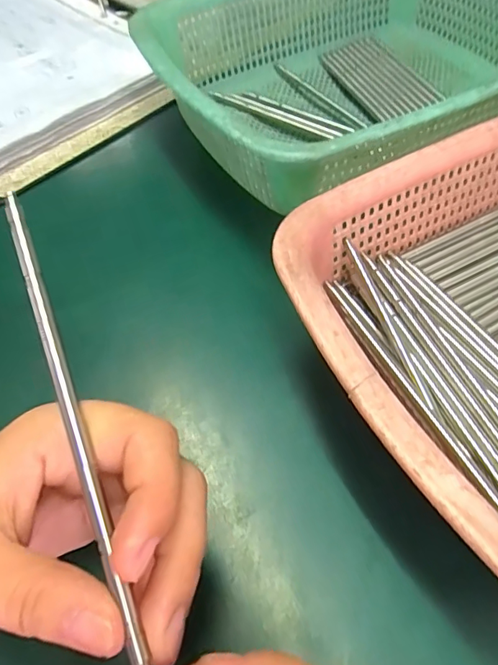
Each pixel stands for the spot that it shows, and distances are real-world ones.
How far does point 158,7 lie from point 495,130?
0.26 metres

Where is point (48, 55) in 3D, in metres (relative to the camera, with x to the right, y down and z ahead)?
(-0.179, -0.249, 0.445)

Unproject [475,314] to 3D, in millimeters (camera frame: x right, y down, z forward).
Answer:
(126, -10, 272)

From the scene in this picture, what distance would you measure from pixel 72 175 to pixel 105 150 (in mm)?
34

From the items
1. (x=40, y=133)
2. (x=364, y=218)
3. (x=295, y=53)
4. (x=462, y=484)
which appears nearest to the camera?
(x=462, y=484)

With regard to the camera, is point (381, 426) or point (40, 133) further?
point (40, 133)

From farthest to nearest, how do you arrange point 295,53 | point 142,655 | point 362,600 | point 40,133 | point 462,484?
1. point 295,53
2. point 40,133
3. point 362,600
4. point 462,484
5. point 142,655

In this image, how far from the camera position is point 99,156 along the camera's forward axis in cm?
39.5

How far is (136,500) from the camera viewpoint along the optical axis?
0.469 feet

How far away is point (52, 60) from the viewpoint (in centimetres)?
43.9

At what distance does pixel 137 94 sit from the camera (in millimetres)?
420

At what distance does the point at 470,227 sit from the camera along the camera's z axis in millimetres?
298

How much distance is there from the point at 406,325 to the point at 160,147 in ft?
0.84

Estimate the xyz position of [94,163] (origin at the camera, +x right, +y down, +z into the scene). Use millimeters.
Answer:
(-123, -135, 394)

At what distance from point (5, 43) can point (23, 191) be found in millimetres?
188

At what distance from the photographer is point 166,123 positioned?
1.355ft

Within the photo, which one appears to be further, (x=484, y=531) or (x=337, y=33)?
(x=337, y=33)

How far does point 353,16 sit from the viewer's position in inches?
17.10

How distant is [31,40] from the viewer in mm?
461

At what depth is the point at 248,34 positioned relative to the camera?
410 mm

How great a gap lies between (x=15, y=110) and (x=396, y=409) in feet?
1.27

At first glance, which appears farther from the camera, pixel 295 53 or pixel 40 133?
pixel 295 53

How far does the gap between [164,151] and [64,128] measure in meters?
0.08
